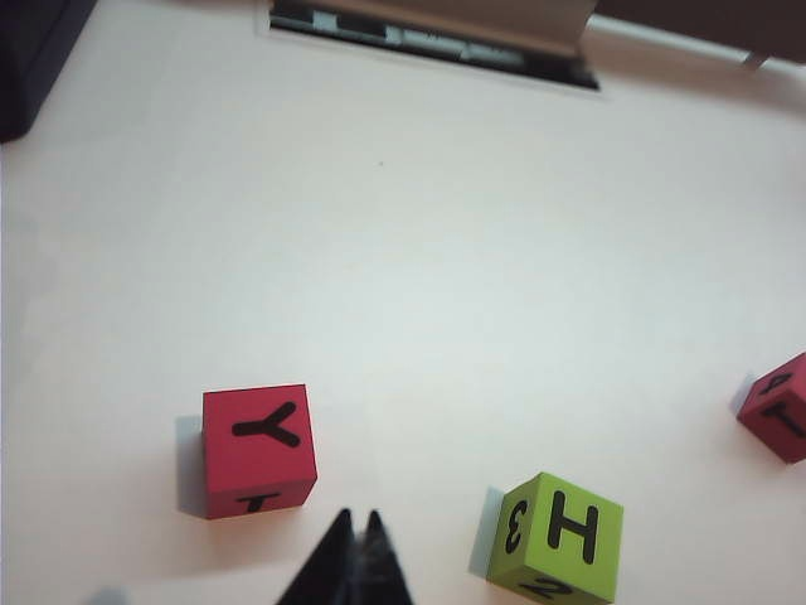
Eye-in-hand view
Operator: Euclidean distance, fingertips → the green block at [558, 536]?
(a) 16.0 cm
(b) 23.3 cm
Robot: (b)
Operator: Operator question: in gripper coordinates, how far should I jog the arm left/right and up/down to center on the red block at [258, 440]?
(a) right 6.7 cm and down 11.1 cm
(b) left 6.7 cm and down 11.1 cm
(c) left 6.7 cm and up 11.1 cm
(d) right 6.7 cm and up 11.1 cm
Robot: (b)
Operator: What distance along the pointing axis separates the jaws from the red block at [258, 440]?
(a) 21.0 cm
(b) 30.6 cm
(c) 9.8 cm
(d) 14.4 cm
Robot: (d)
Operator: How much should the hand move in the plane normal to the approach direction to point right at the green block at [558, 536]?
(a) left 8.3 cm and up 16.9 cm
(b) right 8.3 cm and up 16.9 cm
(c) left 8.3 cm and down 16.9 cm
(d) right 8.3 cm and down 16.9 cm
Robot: (d)
